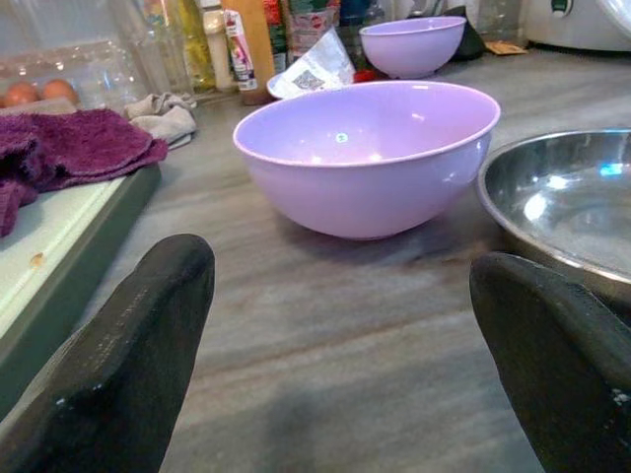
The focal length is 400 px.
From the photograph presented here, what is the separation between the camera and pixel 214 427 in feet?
0.46

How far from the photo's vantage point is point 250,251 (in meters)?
0.23

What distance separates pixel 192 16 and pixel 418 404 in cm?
62.9

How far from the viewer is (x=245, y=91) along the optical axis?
52.2cm

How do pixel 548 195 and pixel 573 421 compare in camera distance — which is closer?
pixel 573 421

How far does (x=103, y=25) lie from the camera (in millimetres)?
524

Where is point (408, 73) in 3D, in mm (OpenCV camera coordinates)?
(121, -213, 530)

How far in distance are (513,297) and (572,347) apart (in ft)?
0.06

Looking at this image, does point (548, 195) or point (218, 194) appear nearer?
point (548, 195)

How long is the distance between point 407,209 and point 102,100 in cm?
55.5

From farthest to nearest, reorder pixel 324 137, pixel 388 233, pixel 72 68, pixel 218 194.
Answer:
pixel 72 68, pixel 218 194, pixel 324 137, pixel 388 233

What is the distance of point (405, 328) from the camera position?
6.64 inches

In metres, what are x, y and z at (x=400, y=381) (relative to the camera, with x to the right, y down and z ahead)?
(0.031, 0.055, 0.147)

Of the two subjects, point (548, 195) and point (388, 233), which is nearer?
point (388, 233)

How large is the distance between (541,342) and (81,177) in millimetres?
326

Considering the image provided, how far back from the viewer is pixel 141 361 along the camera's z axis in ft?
0.20

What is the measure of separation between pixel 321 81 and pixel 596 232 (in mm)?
420

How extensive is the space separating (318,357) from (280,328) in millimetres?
25

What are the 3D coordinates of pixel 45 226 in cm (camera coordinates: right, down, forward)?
(-17.1, -0.4, 25.0)

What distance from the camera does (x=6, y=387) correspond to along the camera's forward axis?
6.05 inches

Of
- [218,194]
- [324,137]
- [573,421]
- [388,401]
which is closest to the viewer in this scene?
[573,421]

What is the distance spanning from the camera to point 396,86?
26.7 centimetres

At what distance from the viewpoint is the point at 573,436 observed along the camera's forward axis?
2.57 inches
